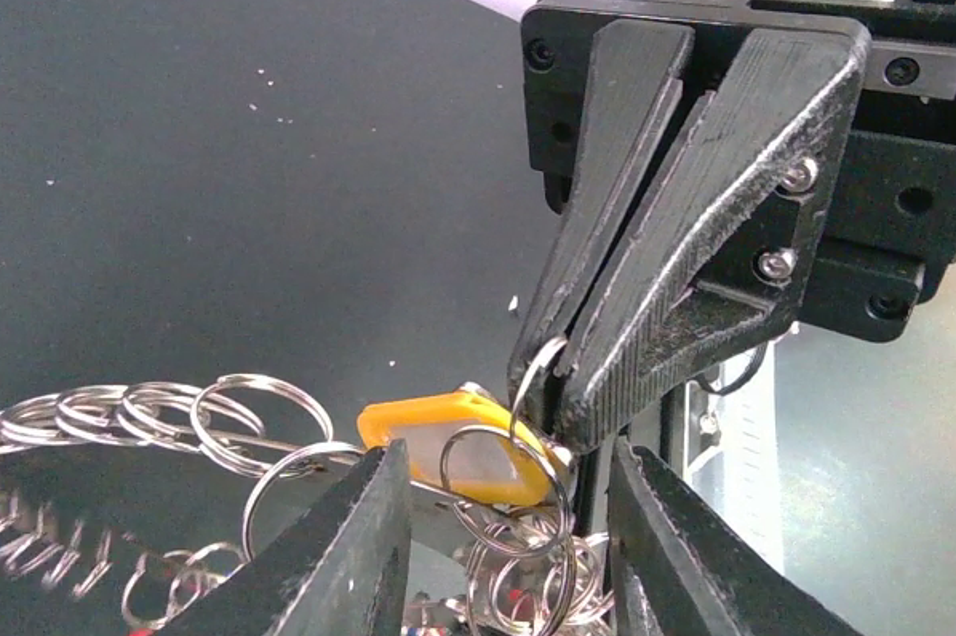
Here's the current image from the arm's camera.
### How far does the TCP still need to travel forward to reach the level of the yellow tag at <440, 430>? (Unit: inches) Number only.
0.4

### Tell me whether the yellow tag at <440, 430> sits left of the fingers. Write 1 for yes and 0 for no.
1

